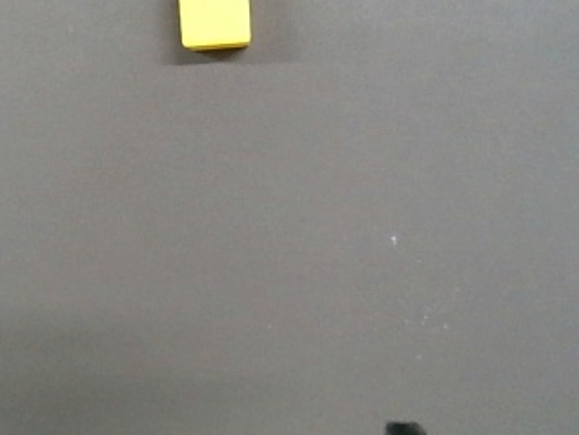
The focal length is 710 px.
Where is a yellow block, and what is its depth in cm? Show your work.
Position in the image: (212, 0)
Edge pixels: (181, 14), (248, 10)
Span in pixels = √((248 − 181)² + (14 − 10)²) = 67 px
Actual span ≈ 4.9 cm
Distance = focal length × actual span / span in pixels = 710 × 4.9 / 67 = 51.9 cm
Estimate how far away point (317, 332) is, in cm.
58.9
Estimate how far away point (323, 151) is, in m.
0.567
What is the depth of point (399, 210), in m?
0.571
